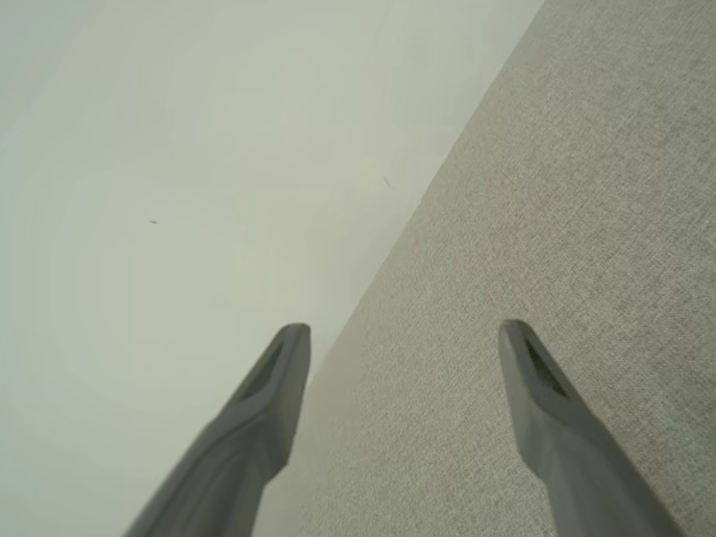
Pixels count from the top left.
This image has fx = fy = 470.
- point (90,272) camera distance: 70 centimetres
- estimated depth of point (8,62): 58 centimetres
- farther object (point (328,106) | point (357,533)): point (328,106)
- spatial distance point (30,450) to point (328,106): 82 centimetres
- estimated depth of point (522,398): 8 centimetres
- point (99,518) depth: 98 centimetres
